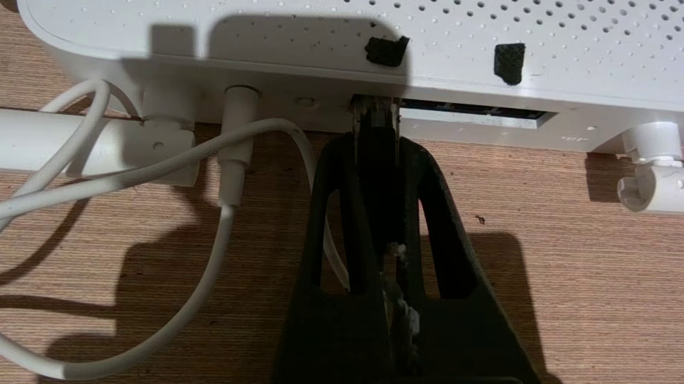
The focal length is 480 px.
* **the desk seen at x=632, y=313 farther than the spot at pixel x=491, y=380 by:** 7.0 cm
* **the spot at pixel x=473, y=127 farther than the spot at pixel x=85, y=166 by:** 2.9 cm
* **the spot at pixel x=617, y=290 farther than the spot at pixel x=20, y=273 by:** 2.3 cm
